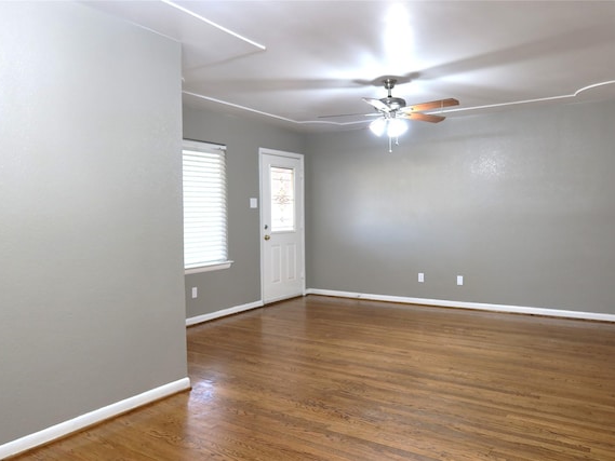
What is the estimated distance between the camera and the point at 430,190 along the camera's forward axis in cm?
626

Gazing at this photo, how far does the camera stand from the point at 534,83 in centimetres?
447

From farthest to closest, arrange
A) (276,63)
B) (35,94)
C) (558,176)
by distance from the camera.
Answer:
1. (558,176)
2. (276,63)
3. (35,94)

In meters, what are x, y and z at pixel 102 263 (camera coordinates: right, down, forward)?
(-1.24, 0.20, 2.89)

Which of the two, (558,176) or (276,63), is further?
(558,176)

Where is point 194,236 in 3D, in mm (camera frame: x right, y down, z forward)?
(-1300, 74, 5450)

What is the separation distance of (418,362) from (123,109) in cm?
299

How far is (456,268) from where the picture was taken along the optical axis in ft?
20.1

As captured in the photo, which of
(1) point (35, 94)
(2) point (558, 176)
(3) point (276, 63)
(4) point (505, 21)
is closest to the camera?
(1) point (35, 94)

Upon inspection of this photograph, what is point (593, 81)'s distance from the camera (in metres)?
4.42

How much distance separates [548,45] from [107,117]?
3119 millimetres

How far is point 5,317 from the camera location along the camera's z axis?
2459 millimetres

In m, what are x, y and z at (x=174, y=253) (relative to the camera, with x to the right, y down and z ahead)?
(-0.93, 0.16, 3.33)

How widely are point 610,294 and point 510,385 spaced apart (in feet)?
8.79

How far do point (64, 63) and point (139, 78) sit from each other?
1.60 feet

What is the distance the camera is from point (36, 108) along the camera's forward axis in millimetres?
2573

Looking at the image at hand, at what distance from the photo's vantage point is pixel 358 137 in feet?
22.3

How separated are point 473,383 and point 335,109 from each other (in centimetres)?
341

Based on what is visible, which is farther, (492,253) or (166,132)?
(492,253)

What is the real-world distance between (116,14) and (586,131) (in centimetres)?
495

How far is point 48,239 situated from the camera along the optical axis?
8.63 ft

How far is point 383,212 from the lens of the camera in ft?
21.8
